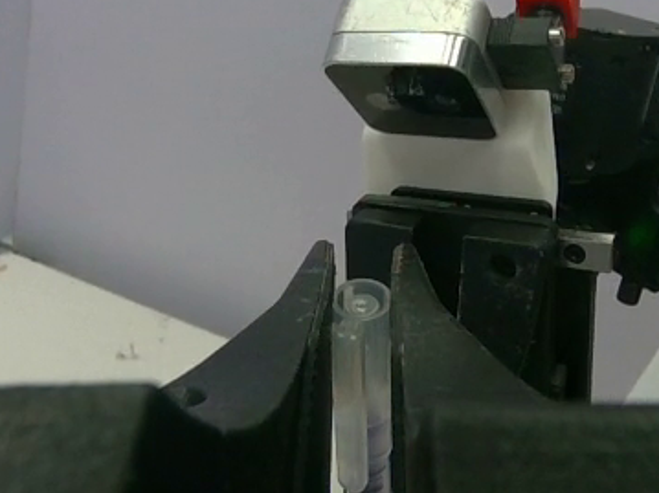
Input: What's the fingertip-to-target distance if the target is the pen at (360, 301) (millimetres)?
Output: It measures 21 millimetres.
